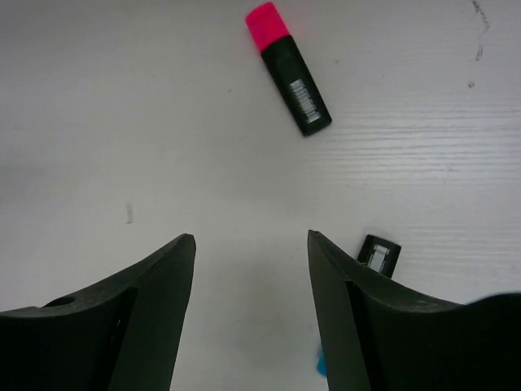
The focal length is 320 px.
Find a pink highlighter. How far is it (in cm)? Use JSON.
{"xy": [278, 48], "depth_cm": 23.7}
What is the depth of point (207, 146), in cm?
26.9
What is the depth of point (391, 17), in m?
0.231
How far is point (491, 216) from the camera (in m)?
0.211
